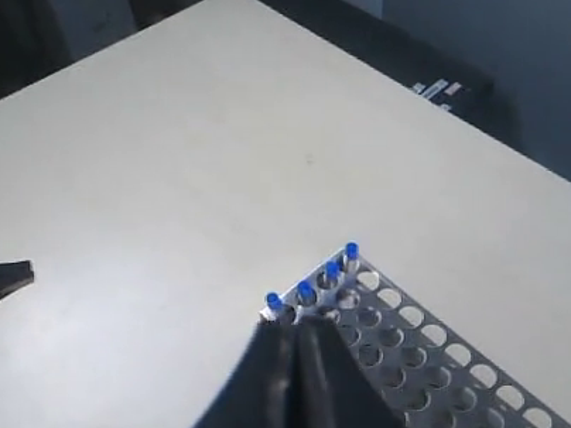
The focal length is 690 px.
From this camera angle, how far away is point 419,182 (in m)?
0.84

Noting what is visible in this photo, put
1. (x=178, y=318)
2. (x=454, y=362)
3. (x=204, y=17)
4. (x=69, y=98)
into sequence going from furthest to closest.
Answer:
(x=204, y=17) → (x=69, y=98) → (x=178, y=318) → (x=454, y=362)

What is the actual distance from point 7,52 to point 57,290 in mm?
1658

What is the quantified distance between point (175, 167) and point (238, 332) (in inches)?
10.23

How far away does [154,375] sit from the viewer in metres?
0.69

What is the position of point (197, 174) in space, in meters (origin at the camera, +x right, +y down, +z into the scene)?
(-0.110, -0.050, 0.868)

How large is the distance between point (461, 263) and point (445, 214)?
0.07m

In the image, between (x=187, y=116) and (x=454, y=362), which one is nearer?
(x=454, y=362)

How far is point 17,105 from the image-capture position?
0.98 m

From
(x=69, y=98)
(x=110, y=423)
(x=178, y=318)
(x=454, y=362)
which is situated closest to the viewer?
(x=454, y=362)

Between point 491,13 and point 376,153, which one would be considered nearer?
point 376,153

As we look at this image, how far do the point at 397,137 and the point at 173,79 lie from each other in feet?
1.11

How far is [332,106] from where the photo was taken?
3.094 ft

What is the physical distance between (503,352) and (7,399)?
48.0 cm

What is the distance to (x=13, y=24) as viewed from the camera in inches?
82.97

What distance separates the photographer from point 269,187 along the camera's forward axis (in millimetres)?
846

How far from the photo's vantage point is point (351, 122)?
0.92 m

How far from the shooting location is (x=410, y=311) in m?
0.63

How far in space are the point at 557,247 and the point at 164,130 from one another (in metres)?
0.51

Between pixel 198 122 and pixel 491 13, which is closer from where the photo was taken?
pixel 198 122

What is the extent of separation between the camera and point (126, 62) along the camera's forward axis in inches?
40.78

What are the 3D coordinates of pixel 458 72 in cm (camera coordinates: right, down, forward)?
(29.9, -24.4, 118.9)

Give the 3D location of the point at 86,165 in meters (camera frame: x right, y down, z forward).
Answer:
(-0.252, -0.061, 0.891)
